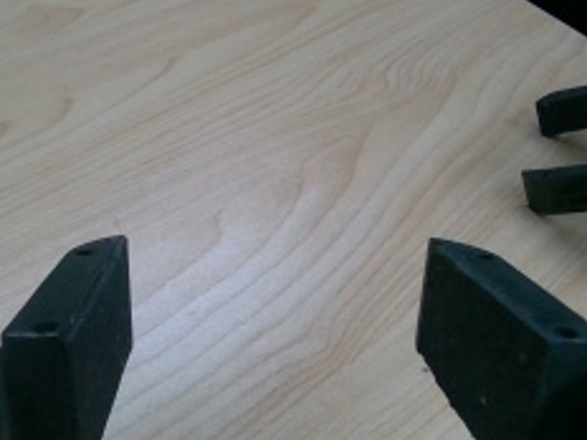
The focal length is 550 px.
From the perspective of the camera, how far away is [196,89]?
0.937 ft

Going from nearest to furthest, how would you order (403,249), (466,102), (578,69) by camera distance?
(403,249) < (466,102) < (578,69)

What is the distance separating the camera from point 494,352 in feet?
0.273

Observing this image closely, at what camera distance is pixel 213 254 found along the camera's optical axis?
225 mm

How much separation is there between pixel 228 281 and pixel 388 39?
21.6cm

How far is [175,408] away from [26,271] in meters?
0.078

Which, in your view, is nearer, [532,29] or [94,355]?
[94,355]

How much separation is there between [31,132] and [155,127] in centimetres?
5.7

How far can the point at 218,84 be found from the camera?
0.293 meters

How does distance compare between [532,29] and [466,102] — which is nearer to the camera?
[466,102]

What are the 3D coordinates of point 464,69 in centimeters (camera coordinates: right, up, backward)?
(10.4, 9.2, -36.0)

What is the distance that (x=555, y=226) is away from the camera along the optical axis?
29.0 centimetres

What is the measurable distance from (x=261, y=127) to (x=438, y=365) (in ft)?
0.655

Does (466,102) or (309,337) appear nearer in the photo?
(309,337)

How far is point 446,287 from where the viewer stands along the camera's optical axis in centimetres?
9.6

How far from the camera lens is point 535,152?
32.4cm

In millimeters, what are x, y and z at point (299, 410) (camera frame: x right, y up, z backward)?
(2, -68, -194)

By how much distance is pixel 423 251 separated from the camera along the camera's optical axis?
256 mm

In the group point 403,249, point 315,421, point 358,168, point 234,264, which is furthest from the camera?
point 358,168

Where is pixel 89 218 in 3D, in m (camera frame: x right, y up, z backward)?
(-0.085, 0.001, -0.220)

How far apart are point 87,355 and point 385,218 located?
0.203 meters

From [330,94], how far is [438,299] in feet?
0.744

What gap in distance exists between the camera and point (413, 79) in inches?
13.39
